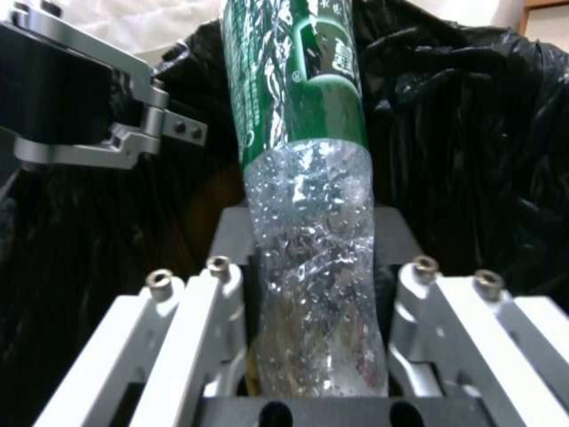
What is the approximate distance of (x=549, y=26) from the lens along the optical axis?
0.57 metres

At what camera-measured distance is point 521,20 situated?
1.961 feet
